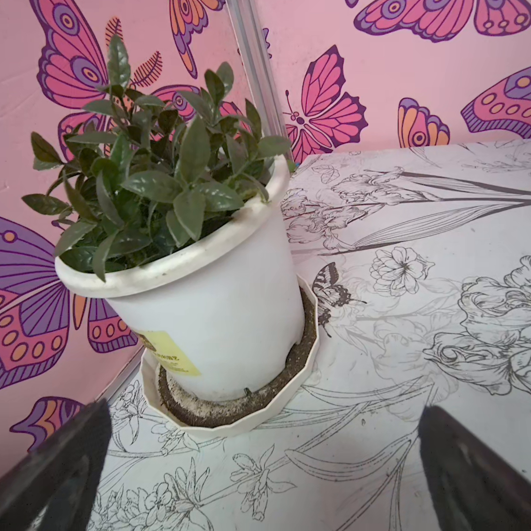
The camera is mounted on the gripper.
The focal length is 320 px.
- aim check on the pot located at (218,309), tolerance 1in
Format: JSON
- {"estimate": false}
